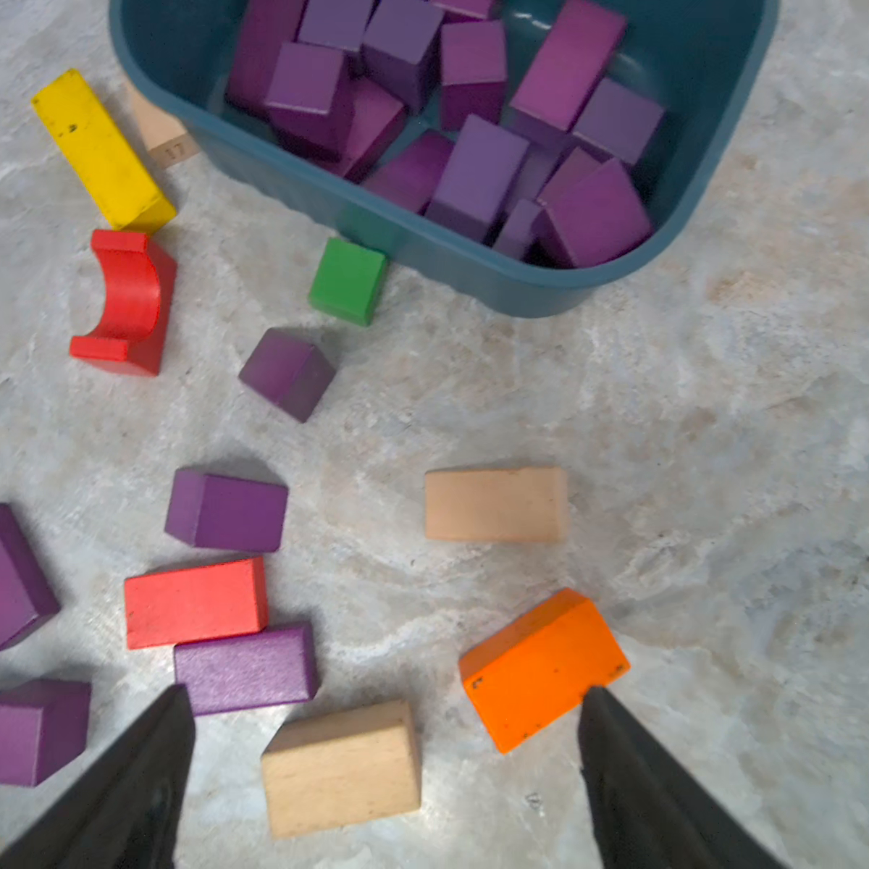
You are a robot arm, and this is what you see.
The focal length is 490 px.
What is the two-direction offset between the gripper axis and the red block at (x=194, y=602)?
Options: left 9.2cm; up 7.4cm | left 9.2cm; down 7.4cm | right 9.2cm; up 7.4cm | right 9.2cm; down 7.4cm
left 9.2cm; down 7.4cm
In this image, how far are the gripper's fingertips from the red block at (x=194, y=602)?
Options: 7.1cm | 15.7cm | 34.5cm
15.7cm
